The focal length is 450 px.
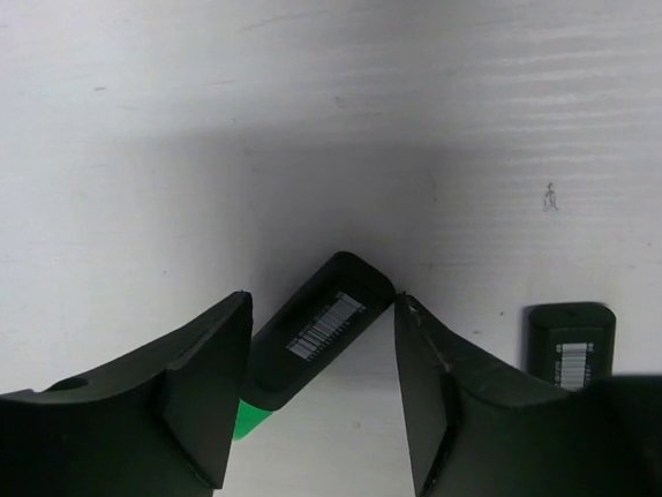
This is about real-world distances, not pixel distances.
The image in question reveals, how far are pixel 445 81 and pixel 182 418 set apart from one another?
94 mm

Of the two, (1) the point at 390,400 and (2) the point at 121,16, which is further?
(1) the point at 390,400

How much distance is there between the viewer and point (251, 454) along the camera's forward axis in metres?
0.230

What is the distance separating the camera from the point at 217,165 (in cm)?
13.5

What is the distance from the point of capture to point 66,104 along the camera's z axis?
0.133 m

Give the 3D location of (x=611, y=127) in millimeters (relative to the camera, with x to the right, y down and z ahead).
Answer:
(68, -29, 107)

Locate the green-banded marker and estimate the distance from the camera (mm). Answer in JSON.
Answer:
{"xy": [317, 331], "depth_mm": 148}

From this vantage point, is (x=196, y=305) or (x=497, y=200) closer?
(x=497, y=200)

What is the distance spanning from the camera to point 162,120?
130 mm

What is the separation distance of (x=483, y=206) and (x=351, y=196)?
0.038 m

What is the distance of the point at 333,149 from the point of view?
12.5 cm

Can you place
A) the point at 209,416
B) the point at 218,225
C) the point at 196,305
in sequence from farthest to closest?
the point at 196,305
the point at 218,225
the point at 209,416

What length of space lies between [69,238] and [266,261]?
7.5cm

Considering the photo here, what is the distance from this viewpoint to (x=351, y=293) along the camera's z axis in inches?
5.57

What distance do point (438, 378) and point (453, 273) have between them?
0.067 metres

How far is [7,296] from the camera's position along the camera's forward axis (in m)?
0.194

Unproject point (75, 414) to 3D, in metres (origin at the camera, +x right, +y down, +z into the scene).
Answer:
(-0.028, 0.019, 0.050)

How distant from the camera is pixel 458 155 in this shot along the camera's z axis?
119 mm
